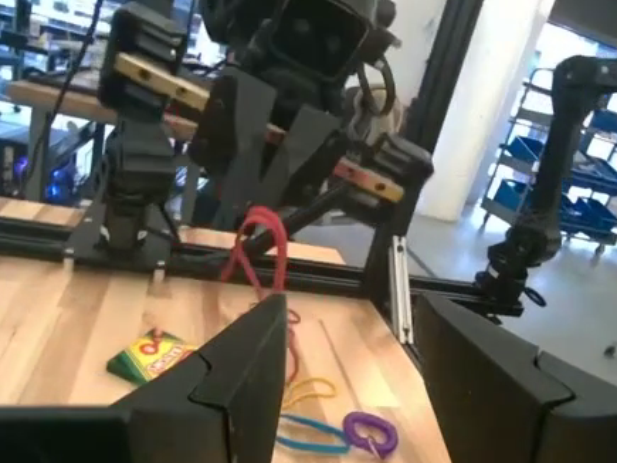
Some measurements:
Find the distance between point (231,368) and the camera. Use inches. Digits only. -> 2.7
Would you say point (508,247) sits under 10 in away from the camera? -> No.
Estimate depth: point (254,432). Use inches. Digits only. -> 2.8
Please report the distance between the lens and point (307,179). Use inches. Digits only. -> 9.8
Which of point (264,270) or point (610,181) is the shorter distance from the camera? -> point (264,270)
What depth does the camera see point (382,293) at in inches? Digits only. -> 26.5
